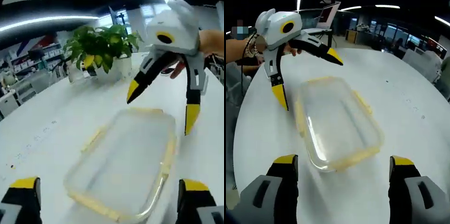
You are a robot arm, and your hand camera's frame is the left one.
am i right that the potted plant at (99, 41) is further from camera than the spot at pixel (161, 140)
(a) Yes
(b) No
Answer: a
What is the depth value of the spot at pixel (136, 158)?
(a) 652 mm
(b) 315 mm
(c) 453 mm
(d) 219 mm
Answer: d
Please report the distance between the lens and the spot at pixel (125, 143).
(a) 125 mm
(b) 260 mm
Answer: b
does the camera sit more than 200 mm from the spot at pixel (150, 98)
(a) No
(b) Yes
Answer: b
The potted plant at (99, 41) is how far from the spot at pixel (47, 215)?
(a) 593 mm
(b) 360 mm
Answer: a
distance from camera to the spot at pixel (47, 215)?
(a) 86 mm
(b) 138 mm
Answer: b
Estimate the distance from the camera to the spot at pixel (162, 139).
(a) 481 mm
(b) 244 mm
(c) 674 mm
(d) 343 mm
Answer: b
